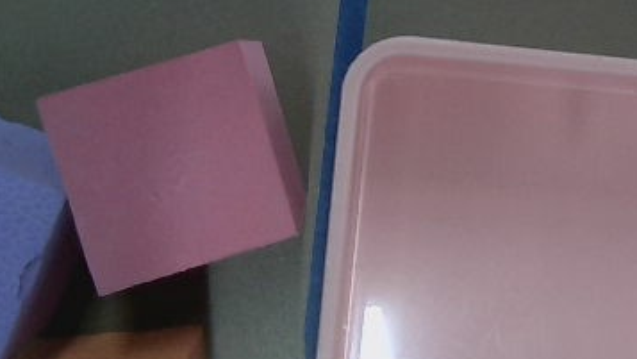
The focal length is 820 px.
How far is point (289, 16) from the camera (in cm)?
29.4
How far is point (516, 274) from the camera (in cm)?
30.8
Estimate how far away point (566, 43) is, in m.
0.304
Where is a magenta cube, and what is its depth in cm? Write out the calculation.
Pixel: (175, 158)
Edge pixels: (148, 69), (206, 264)
Size in the image = sqrt((206 - 148)^2 + (264 - 69)^2) = 203 px
True size: about 5.9 cm
Distance = focal length * true size / size in the image = 820 * 5.9 / 203 = 23.8 cm
